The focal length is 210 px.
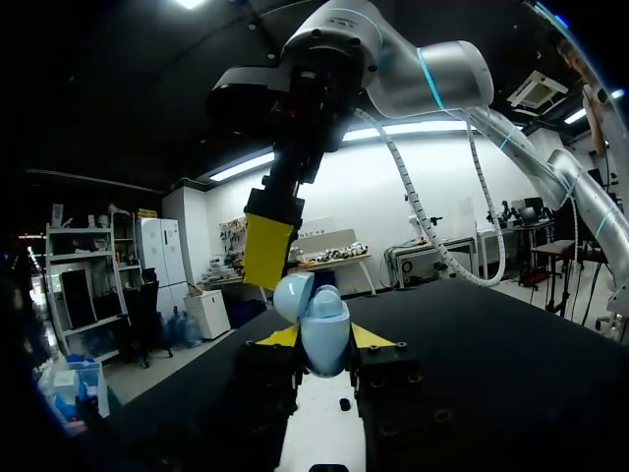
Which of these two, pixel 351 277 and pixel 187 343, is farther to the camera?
pixel 351 277

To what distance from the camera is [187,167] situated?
3.175 m

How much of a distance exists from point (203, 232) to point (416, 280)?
3723 mm

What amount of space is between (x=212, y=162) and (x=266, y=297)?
255.6cm

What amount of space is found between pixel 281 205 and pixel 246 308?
302.8 centimetres

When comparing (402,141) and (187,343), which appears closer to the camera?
(187,343)

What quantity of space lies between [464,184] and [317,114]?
3556 mm

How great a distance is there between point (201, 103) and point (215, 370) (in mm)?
3418

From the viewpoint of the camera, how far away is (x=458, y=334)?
0.274 metres

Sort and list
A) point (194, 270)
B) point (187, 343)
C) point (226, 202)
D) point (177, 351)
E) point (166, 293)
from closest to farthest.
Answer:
1. point (177, 351)
2. point (187, 343)
3. point (166, 293)
4. point (194, 270)
5. point (226, 202)

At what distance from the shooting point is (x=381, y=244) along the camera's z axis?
9.844 feet

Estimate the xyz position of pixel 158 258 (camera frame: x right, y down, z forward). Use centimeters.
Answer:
(-260.8, 16.2, 238.4)

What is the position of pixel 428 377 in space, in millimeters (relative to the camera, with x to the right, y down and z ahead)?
(126, 163, 202)

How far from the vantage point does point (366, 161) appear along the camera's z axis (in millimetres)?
3096

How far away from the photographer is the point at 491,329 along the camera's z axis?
9.56 inches

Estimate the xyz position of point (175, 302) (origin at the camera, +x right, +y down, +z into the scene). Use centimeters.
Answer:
(-243.7, 87.0, 254.6)

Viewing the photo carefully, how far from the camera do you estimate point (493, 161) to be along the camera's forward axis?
102.64 inches

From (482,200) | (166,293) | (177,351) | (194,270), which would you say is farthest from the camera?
(194,270)

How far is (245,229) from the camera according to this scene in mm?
3390

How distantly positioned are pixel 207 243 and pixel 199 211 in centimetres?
63.4

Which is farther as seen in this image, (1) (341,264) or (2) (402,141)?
(2) (402,141)

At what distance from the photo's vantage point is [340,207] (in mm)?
3140

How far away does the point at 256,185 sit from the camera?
3412 mm
